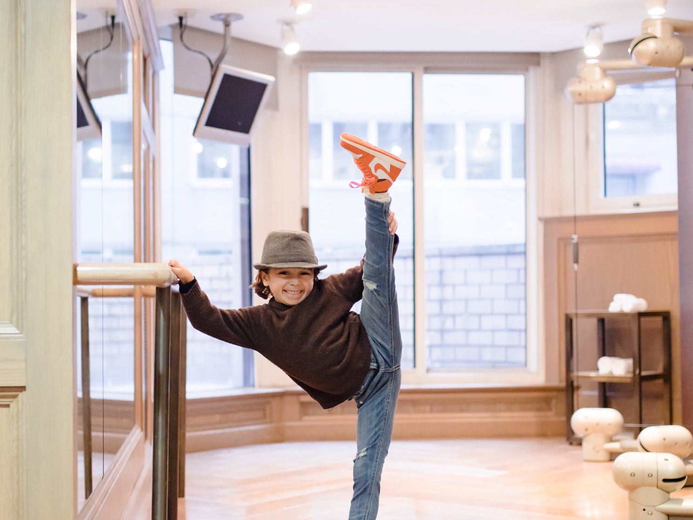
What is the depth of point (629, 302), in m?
6.105
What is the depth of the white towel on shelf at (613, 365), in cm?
602.7
